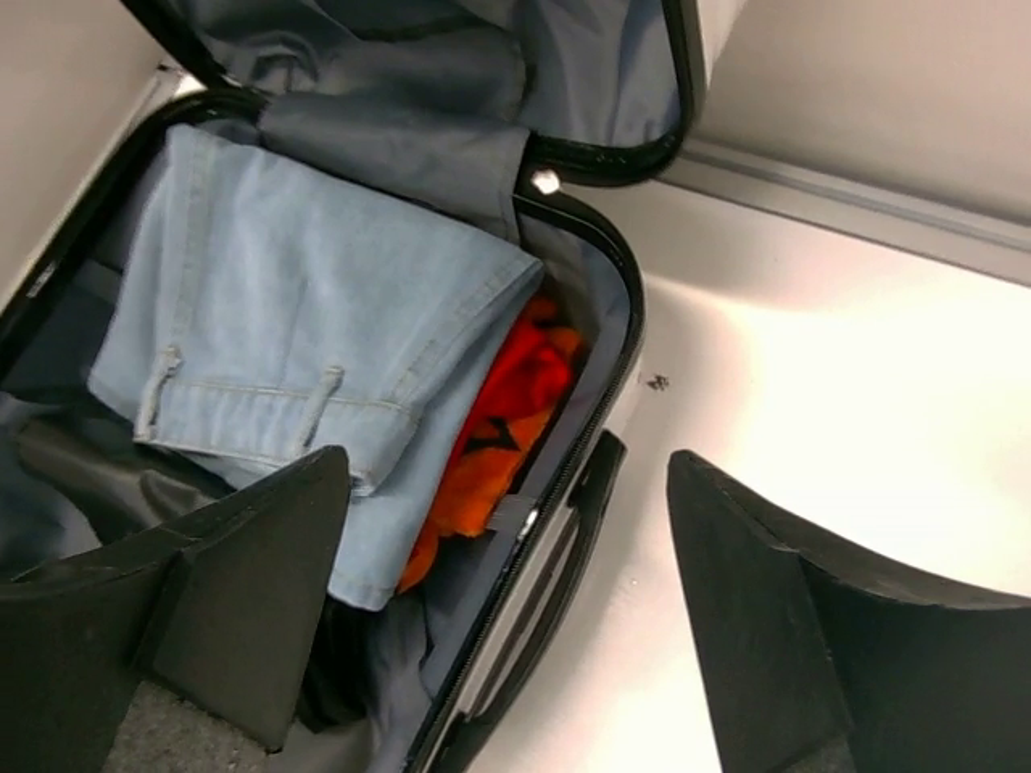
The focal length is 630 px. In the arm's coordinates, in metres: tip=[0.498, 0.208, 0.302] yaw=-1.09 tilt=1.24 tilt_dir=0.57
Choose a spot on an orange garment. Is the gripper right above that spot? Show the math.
Orange garment: at (508, 425)
Spot straight below the gripper: (627, 560)
Offset right in the picture ≈ -0.057 m
Offset up in the picture ≈ 0.069 m
Picture right, in the arm's axes = (cos(yaw), sin(yaw)) = (cos(-1.09), sin(-1.09)) = (0.462, -0.887)
Picture up, in the arm's axes = (-sin(yaw), cos(yaw)) = (0.887, 0.462)
Move = offset right × picture right + offset up × picture up = -0.057 × (0.462, -0.887) + 0.069 × (0.887, 0.462) = (0.035, 0.082) m
Target = tip + move = (0.498, 0.208) + (0.035, 0.082) = (0.533, 0.290) m
Distance to move = √(0.035² + 0.082²) = 0.089 m
Lined up (within 0.02 m)? 0.089 ≥ 0.02, so no
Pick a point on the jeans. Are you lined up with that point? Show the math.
Jeans: at (308, 314)
Spot straight below the gripper: (627, 560)
Offset right in the picture ≈ -0.166 m
Offset up in the picture ≈ 0.131 m
Picture right, in the arm's axes = (cos(yaw), sin(yaw)) = (cos(-1.09), sin(-1.09)) = (0.462, -0.887)
Picture up, in the arm's axes = (-sin(yaw), cos(yaw)) = (0.887, 0.462)
Move = offset right × picture right + offset up × picture up = -0.166 × (0.462, -0.887) + 0.131 × (0.887, 0.462) = (0.040, 0.208) m
Target = tip + move = (0.498, 0.208) + (0.040, 0.208) = (0.538, 0.416) m
Distance to move = √(0.040² + 0.208²) = 0.212 m
Lined up (within 0.02 m)? 0.212 ≥ 0.02, so no
